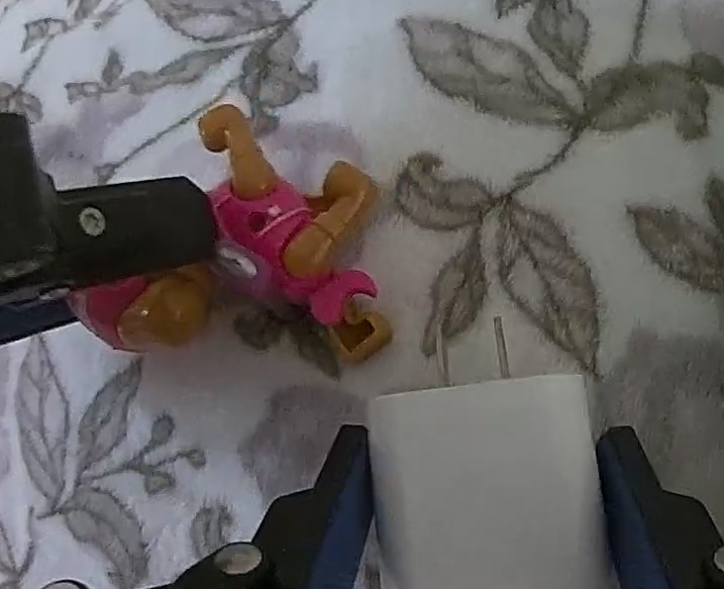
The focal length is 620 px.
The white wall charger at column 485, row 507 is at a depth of 10.3 centimetres.
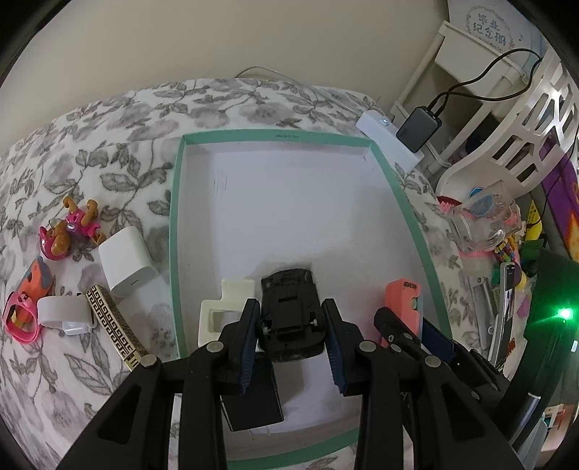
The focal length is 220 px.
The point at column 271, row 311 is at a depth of 11.0 centimetres.
